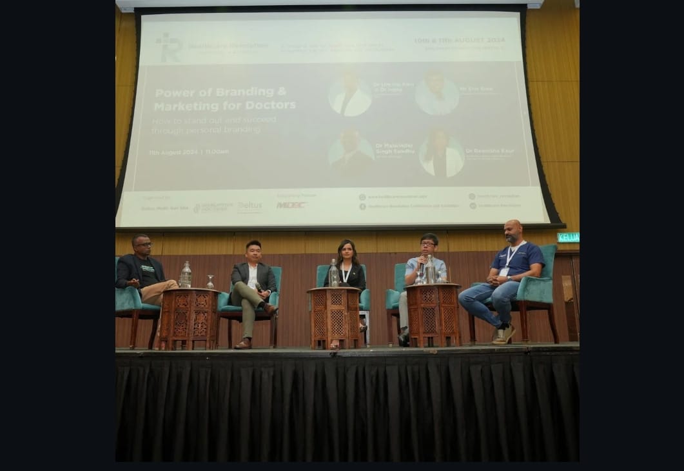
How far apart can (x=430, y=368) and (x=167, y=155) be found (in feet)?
13.1

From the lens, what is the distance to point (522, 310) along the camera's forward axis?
390cm

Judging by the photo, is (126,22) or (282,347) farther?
(126,22)

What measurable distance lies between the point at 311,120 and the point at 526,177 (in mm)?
2396

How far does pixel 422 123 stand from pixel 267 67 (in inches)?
72.1

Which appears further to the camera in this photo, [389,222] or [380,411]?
[389,222]

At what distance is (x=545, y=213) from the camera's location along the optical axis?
559 centimetres

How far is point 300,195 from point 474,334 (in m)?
2.35

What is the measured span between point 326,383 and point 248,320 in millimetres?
1416

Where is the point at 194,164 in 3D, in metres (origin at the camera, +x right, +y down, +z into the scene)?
(-1.57, -0.75, 5.61)

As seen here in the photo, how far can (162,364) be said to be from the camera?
9.46 feet

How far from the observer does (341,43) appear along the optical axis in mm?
5898

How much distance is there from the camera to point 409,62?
5.86m

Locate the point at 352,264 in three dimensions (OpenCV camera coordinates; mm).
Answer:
(91, 238, 4375)

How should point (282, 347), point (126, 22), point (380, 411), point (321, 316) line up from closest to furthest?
point (380, 411), point (321, 316), point (282, 347), point (126, 22)

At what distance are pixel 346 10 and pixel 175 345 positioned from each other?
4.19m

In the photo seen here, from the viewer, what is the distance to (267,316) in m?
4.34

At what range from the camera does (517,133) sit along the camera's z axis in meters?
5.74

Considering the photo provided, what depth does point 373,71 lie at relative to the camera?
230 inches

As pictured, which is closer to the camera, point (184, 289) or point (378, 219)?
point (184, 289)

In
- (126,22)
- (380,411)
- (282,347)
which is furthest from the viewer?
(126,22)

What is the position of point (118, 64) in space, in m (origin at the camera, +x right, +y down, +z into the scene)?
(-2.60, -2.00, 6.14)

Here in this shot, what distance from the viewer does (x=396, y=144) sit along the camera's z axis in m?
5.68
